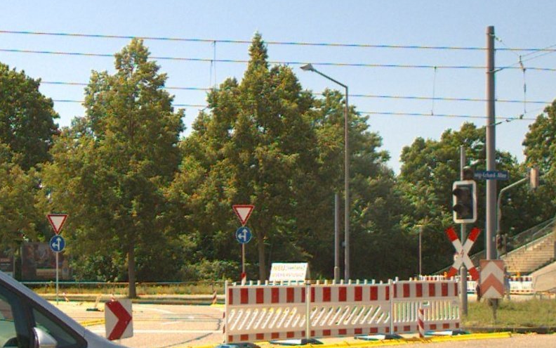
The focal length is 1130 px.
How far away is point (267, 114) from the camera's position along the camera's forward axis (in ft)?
181

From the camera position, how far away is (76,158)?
2275 inches

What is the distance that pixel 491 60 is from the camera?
3754 cm

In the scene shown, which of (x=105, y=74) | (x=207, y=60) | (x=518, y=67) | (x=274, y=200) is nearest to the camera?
(x=207, y=60)

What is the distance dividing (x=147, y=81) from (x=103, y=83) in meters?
2.51

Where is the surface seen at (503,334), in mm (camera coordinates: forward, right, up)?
(22632, 4371, -2984)

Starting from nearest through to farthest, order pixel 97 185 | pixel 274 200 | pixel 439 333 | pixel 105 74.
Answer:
1. pixel 439 333
2. pixel 274 200
3. pixel 97 185
4. pixel 105 74

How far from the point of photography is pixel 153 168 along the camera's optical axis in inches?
2381

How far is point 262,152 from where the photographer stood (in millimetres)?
53828

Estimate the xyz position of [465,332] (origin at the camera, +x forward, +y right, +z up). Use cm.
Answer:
(2203, 355, -289)

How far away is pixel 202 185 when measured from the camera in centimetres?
5522

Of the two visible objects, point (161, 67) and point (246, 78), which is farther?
point (161, 67)

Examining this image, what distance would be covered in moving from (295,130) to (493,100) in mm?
21234

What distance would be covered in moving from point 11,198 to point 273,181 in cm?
1686

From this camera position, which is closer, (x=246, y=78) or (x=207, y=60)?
(x=207, y=60)

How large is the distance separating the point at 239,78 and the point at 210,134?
327cm

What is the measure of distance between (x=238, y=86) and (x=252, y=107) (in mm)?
2303

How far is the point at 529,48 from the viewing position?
32.0m

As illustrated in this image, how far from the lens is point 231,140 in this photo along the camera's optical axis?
5625 cm

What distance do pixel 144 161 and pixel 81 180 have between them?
230 inches

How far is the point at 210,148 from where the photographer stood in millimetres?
57099

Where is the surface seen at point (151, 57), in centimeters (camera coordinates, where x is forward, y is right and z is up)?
(6289, -696, 615)

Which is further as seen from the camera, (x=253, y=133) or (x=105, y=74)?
(x=105, y=74)
